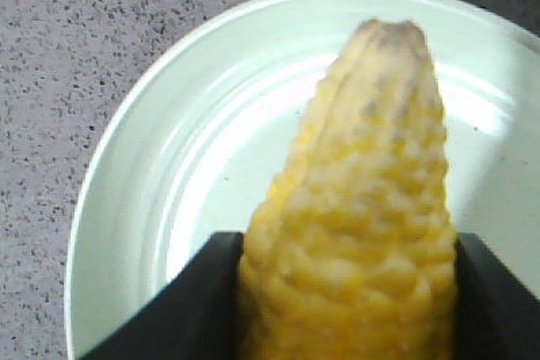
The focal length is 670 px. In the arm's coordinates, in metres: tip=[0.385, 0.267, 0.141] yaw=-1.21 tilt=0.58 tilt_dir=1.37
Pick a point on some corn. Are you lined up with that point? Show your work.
Corn: at (349, 272)
Spot straight below the gripper: (348, 279)
Offset right in the image: about 0.009 m
Offset up in the image: about 0.008 m
Image right, in the arm's axes = (cos(yaw), sin(yaw)) = (cos(-1.21), sin(-1.21)) = (0.353, -0.936)
Image up, in the arm's axes = (-sin(yaw), cos(yaw)) = (0.936, 0.353)
Move = offset right * image right + offset up * image up = 0.009 * (0.353, -0.936) + 0.008 * (0.936, 0.353) = (0.011, -0.006) m
Goal = tip + move = (0.385, 0.267) + (0.011, -0.006) = (0.396, 0.261) m
Distance to move = sqrt(0.011^2 + (-0.006)^2) = 0.013 m
Lined up (within 0.02 m)? 0.013 < 0.02, so yes
